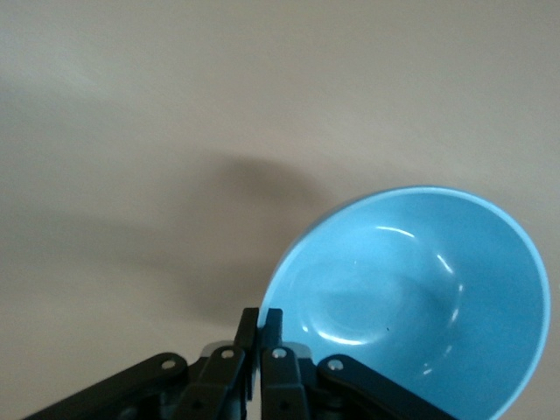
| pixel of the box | not in this picture |
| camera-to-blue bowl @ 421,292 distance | 186 mm |
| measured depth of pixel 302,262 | 176 mm |
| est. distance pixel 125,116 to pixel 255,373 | 182 mm |
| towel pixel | not in view |
